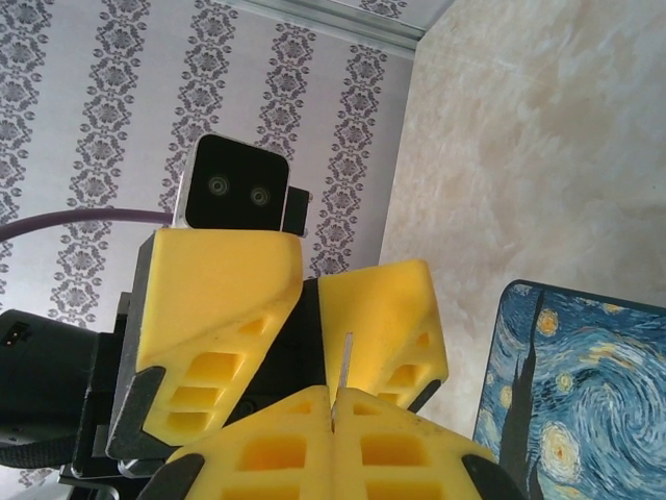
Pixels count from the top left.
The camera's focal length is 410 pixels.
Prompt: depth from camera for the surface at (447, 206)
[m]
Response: 0.475 m.

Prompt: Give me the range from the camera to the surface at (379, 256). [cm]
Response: 74.7 cm.

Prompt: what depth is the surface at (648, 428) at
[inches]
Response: 5.4 in.

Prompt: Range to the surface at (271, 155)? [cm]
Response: 17.9 cm.

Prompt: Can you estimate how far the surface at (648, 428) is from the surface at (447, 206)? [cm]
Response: 35.8 cm.

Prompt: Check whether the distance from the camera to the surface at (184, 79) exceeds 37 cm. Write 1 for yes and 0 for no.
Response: 1

